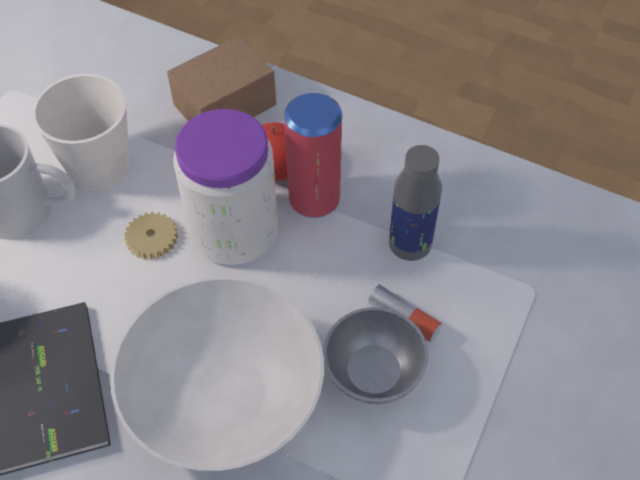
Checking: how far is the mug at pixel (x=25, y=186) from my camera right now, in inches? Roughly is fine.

around 34 in

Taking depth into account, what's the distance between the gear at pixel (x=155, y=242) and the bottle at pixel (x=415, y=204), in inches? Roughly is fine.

around 10 in

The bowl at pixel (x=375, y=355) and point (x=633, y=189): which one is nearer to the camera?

the bowl at pixel (x=375, y=355)

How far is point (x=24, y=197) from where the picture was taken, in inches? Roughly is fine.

around 34 in

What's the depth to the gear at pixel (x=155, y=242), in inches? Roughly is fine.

around 35 in

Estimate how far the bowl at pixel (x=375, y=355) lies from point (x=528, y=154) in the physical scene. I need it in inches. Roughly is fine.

around 56 in

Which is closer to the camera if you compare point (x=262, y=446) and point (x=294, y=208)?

point (x=262, y=446)

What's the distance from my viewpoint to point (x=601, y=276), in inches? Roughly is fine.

around 34 in

